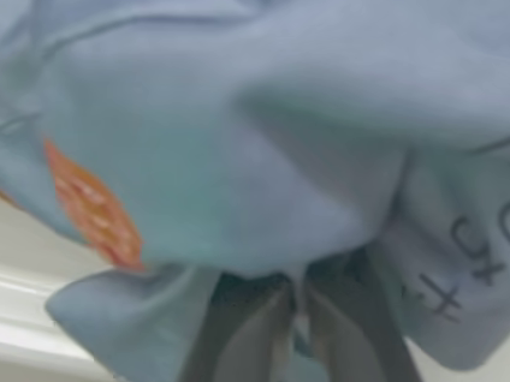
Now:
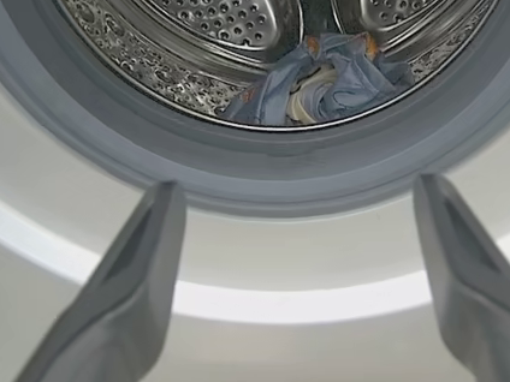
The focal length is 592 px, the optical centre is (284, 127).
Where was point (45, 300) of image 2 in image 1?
out of view
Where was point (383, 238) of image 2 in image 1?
out of view
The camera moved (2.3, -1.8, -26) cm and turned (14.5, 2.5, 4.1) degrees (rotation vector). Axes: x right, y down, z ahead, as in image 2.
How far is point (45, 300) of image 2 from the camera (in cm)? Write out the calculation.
In image 1: out of view, so can't triangulate
Depth by eye: about 40.2 cm
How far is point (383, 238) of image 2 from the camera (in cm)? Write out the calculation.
In image 1: out of view, so can't triangulate
Depth by eye: about 39.0 cm
